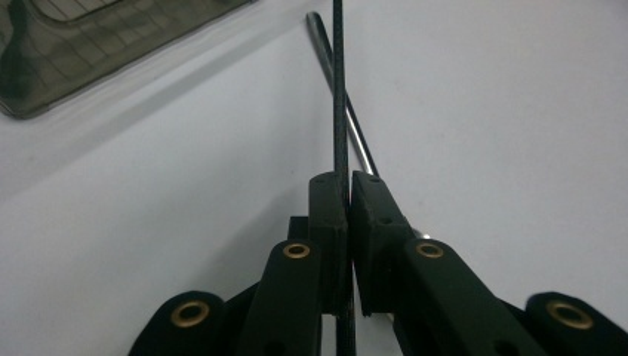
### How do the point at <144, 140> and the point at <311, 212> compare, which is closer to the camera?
point at <311, 212>

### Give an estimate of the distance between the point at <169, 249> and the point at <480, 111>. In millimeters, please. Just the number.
165

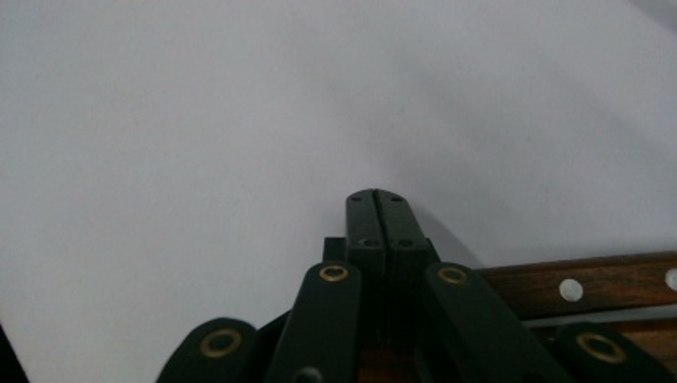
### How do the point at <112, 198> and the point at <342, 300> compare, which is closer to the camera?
point at <342, 300>

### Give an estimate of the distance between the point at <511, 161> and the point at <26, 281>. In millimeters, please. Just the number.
174

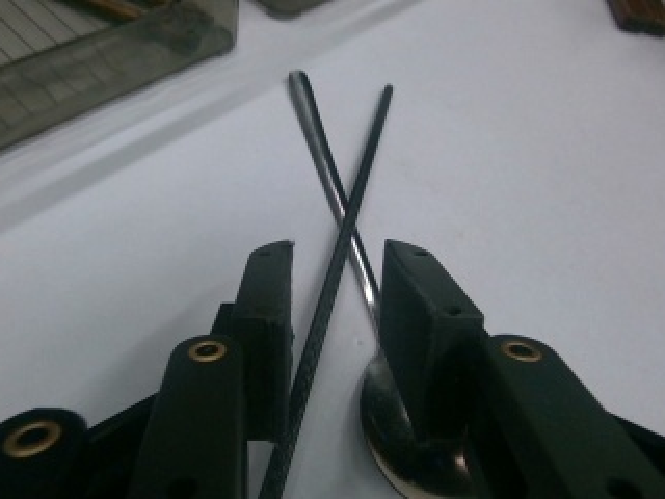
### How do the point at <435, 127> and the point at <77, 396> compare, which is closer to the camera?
point at <77, 396>

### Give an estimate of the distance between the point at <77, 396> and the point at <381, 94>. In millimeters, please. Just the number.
177

